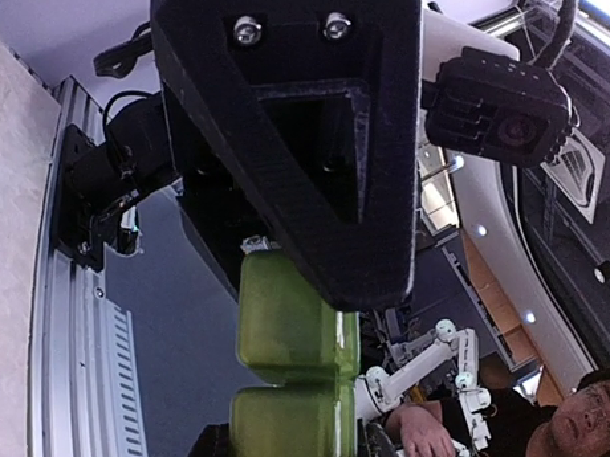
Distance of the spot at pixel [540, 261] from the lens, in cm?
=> 442.5 cm from the camera.
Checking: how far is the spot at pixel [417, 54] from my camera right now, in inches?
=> 3.8 in from the camera.
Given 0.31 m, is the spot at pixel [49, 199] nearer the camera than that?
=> No
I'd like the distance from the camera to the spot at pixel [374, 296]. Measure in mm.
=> About 83 mm from the camera.
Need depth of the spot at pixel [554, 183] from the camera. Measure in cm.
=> Roughly 402.3 cm from the viewpoint.
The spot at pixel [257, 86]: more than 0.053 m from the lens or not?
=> Yes
